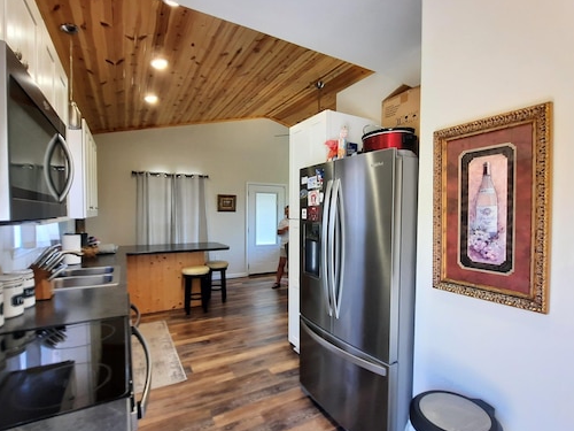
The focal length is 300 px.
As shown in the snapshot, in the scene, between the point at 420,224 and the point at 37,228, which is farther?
the point at 37,228

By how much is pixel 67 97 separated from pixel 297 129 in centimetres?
190

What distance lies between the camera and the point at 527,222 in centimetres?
111

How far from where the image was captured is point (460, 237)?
134 centimetres

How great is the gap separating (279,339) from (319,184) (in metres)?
2.01

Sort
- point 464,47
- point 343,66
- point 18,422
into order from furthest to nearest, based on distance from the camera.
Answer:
point 343,66, point 464,47, point 18,422

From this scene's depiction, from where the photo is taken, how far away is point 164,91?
12.5 ft

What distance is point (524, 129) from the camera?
1.12 meters

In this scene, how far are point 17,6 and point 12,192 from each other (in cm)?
91

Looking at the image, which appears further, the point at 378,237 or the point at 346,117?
the point at 346,117

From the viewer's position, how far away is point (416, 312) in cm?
159

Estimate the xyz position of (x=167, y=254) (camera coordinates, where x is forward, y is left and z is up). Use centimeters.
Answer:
(437, 169, -55)

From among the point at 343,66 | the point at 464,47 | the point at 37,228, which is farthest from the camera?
the point at 343,66

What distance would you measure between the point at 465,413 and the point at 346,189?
1.23 m

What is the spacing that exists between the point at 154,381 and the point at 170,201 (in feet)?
12.4

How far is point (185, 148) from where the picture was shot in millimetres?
6010

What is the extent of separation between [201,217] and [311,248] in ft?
13.9

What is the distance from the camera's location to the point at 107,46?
2509 mm

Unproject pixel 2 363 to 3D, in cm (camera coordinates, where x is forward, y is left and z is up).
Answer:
(103, 93, -49)

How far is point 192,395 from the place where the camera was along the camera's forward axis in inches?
92.9

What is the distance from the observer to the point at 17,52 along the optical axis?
1.17 m

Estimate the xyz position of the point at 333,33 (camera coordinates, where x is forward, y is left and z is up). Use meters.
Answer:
(2.14, -0.33, 1.28)

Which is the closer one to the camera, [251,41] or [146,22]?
[146,22]
